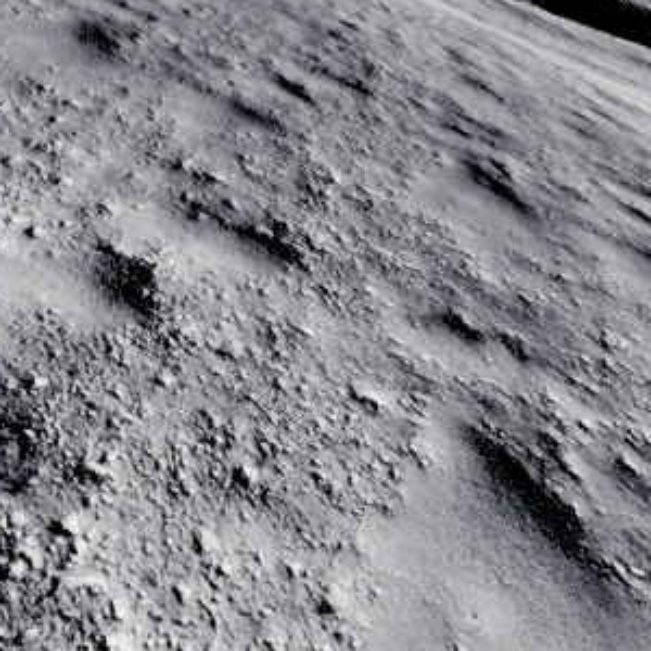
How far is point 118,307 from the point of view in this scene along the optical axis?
373 cm

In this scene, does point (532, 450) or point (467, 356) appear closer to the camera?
point (532, 450)

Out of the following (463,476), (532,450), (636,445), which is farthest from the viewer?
(636,445)

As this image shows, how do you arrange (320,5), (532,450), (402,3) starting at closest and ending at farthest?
(532,450)
(320,5)
(402,3)

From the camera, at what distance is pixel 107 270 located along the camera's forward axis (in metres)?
3.95

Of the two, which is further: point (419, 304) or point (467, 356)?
point (419, 304)

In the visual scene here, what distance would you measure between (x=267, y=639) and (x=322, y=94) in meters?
6.00

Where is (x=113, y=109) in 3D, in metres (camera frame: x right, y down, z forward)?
(-1.65, -1.74, 5.58)

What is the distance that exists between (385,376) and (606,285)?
2.77 meters

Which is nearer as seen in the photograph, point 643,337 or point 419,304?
point 419,304

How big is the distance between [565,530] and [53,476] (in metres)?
2.20

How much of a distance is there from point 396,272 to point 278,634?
273 centimetres

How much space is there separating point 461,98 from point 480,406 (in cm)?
636

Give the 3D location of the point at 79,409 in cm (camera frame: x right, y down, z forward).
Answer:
(-98, 31, 314)

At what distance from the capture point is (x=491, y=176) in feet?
22.8

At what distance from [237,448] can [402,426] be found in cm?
86

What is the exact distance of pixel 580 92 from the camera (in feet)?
42.3

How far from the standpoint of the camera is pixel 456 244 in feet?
17.9

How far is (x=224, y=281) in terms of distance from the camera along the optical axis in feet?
13.7

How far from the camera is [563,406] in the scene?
4128 mm

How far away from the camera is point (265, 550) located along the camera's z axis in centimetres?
284

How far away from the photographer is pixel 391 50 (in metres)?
10.1

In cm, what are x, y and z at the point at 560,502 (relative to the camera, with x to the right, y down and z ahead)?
(117, 85, 348)
